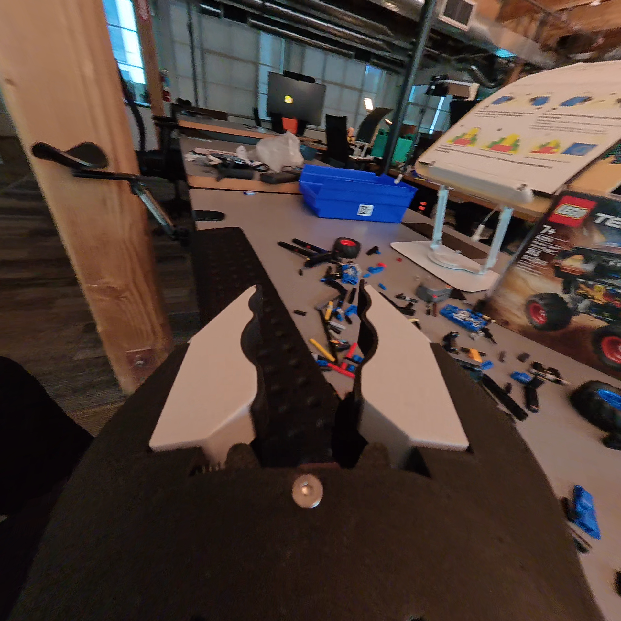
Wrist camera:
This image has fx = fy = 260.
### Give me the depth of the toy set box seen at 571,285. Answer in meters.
0.333 meters or so.

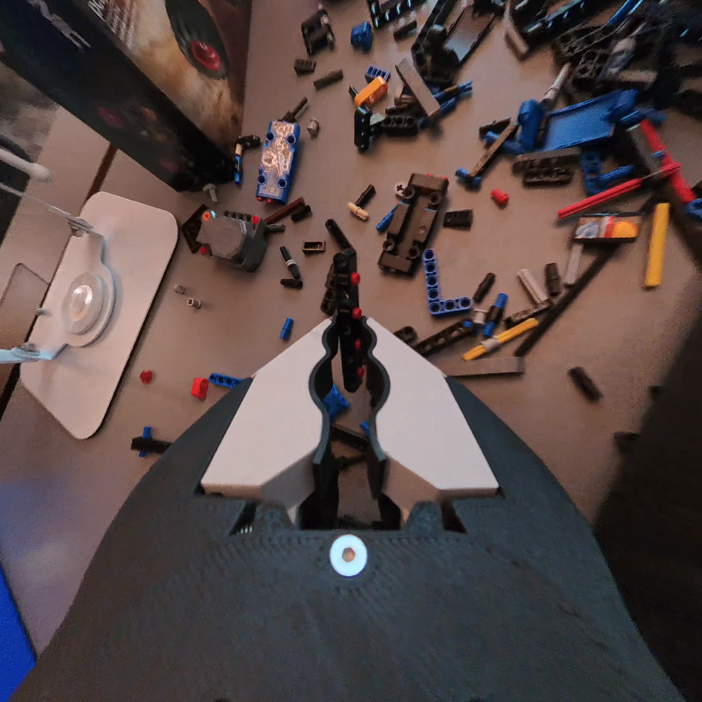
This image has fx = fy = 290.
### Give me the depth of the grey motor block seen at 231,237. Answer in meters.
0.209 meters or so.

